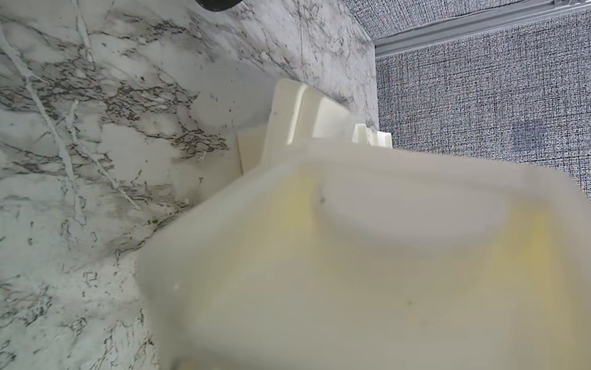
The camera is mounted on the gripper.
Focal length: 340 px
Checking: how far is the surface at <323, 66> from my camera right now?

I'd say 23 inches.

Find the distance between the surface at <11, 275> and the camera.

It's about 8 inches away.

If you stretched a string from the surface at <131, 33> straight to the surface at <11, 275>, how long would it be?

Just about 7 inches.

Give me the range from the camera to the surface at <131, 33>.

Its depth is about 11 inches.

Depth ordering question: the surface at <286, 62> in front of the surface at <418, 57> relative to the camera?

Yes.

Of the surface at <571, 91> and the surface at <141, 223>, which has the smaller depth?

The surface at <141, 223>, I think.

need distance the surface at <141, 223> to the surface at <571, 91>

Just about 34 inches.

